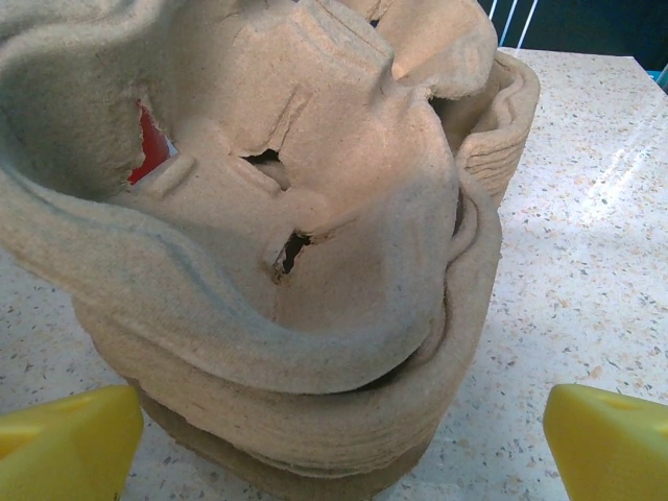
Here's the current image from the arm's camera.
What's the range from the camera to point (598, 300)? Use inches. Roughly 8.3 inches.
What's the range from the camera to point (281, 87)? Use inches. Roughly 4.5 inches.
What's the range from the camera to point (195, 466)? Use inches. Roughly 6.0 inches.
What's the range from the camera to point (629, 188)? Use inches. Roughly 10.8 inches.
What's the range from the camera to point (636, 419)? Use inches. Roughly 2.8 inches.
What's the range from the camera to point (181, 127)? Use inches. Roughly 4.5 inches.
